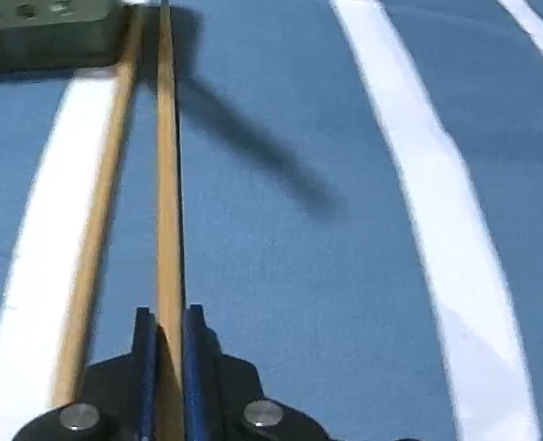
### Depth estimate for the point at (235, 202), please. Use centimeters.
16.1

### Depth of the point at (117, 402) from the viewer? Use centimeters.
8.0

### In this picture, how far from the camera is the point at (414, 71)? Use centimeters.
21.7

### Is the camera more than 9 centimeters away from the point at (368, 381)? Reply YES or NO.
YES

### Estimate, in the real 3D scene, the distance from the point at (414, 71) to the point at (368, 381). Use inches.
5.9

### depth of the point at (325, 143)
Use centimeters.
18.2

